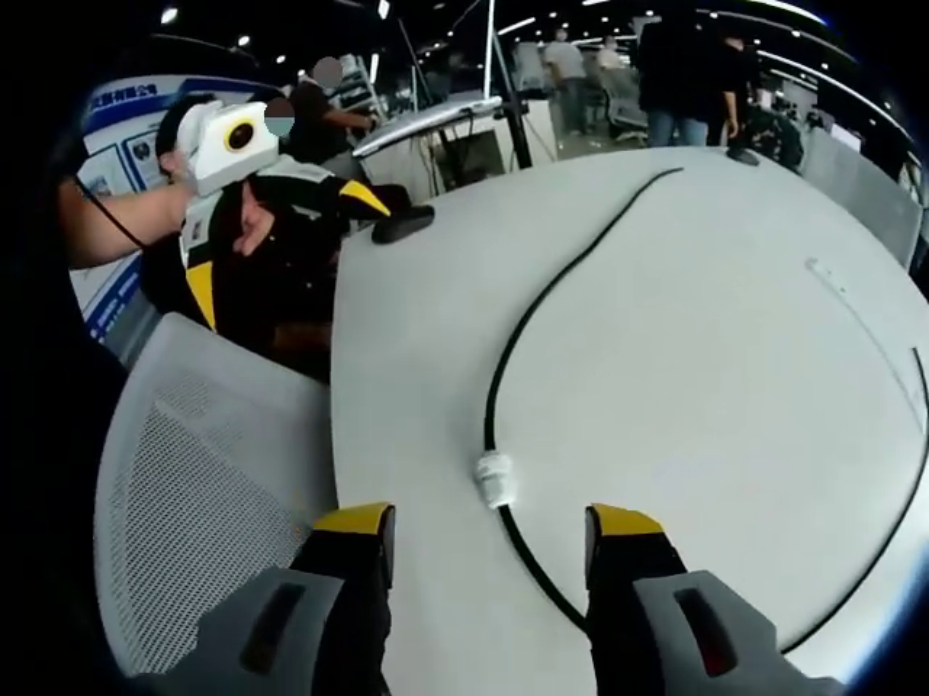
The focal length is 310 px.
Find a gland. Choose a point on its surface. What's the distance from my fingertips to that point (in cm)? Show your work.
Where the fingertips would meet: at (487, 500), depth: about 12.5 cm
Gland: at (497, 477), depth: about 16.0 cm
Ahead = object depth - fingertip depth = 16.0 - 12.5 = 3.5 cm
Right of the fingertips: about 0.7 cm
Down from the fingertips: about 0.3 cm
Straight-line distance = sqrt(ahead^2 + right^2 + down^2) = sqrt(3.5^2 + 0.7^2 + 0.3^2) = 3.6 cm
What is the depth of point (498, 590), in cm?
13.4
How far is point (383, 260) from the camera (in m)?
0.379
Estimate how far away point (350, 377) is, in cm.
26.0
